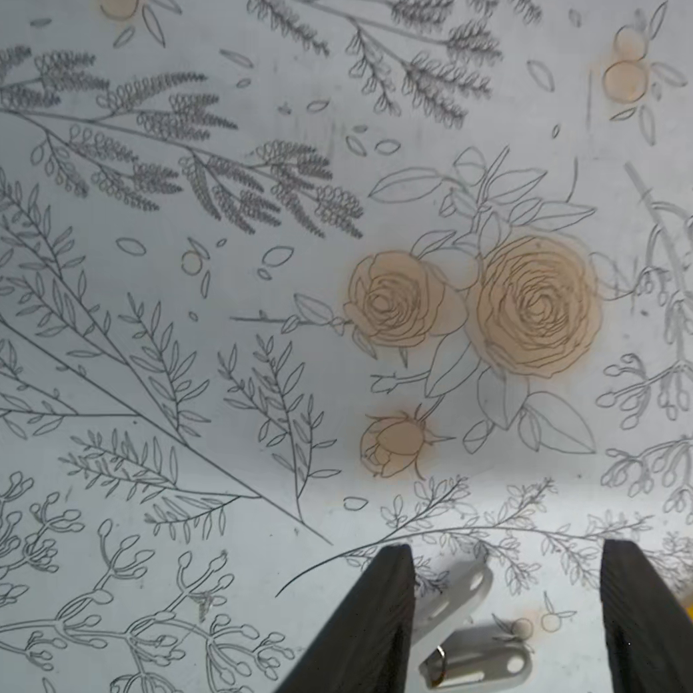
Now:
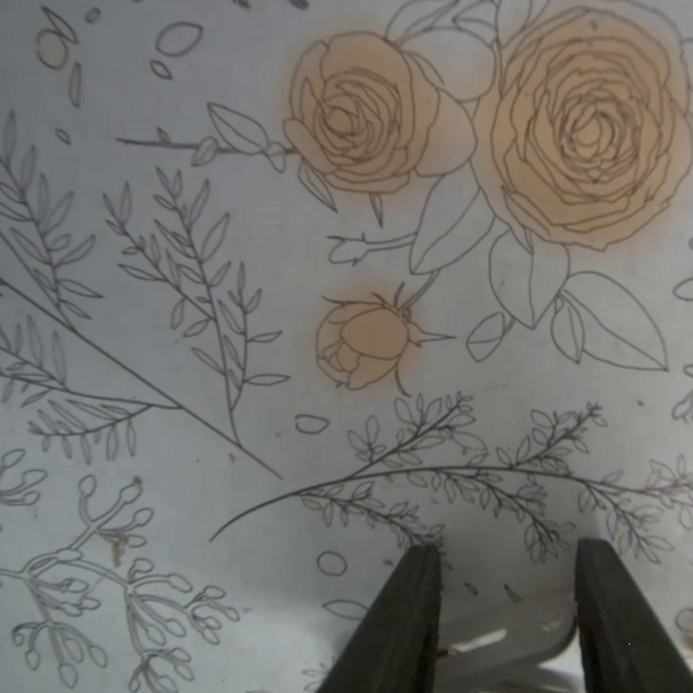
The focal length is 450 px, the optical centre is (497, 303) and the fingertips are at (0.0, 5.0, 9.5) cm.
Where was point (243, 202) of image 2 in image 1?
[314, 355]
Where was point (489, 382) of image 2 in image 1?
[478, 467]
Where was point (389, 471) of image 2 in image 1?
[409, 534]
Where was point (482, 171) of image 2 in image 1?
[472, 331]
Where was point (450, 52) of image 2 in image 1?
[451, 262]
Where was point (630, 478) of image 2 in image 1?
[575, 528]
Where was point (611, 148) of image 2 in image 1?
[552, 316]
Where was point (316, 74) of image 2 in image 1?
[366, 276]
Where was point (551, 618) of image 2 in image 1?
[526, 636]
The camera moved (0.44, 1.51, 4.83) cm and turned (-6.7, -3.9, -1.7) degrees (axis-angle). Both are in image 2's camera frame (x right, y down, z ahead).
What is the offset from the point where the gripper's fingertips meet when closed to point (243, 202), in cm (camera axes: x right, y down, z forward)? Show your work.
In image 1: (314, 355)
Lens distortion: small
Corrected for the turn = (314, 355) rotated by (6.7, 3.9, 1.7) degrees = (349, 297)
Disparity in x = 349 - 243 = 106 px
Pixels from centre = 349 - 497 = -148 px
Depth = (focal length × move right - pixels from centre × move ahead) / disparity = (450 × 0.44 - (-148) × 4.83) / 106 = (198 - (-714.84)) / 106 = 912.84 / 106 = 8.6 cm
Right of the camera = (x - centre x) × depth / focal length = (243 - 497) × 8.6 / 450 = -4.9 cm
Down from the camera = (y - centre y) × depth / focal length = (202 - 303) × 8.6 / 450 = -1.9 cm
Offset = (right, down, depth) - fingertips = (-4.9, -1.9, 8.6) - (0.0, 5.0, 9.5) = (-4.9, -6.9, -0.9) cm
Between the fingers? no
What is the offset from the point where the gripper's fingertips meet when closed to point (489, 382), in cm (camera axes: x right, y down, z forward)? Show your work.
In image 1: (478, 467)
Lens distortion: small, but non-square pixels can throw off triangulation
Estimated depth ≈ 8.9 cm
Right of the camera = (x - centre x) × depth / focal length = (489 - 497) × 8.9 / 450 = -0.2 cm
Down from the camera = (y - centre y) × depth / focal length = (382 - 303) × 8.9 / 450 = 1.6 cm
Offset = (right, down, depth) - fingertips = (-0.2, 1.6, 8.9) - (0.0, 5.0, 9.5) = (-0.2, -3.4, -0.6) cm
Between the fingers? no
